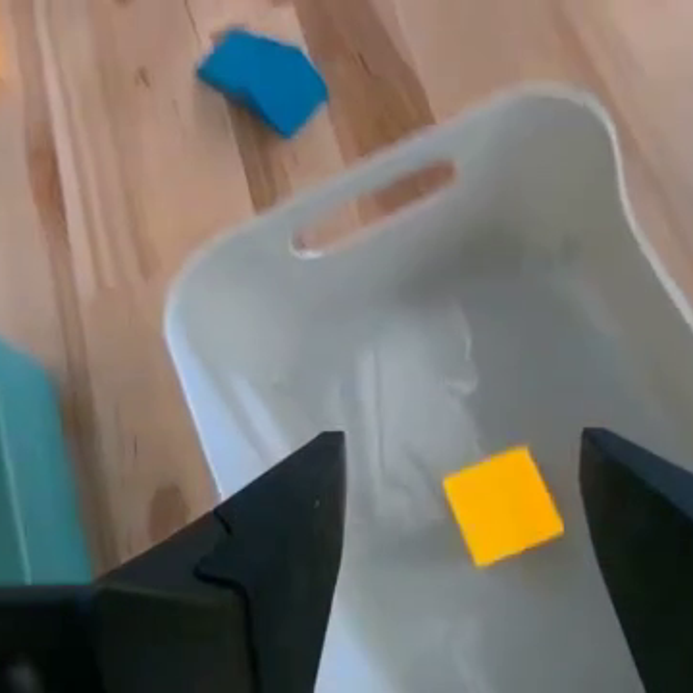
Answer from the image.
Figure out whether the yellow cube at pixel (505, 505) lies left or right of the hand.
right
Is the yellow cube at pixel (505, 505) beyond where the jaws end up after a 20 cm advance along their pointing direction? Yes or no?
no
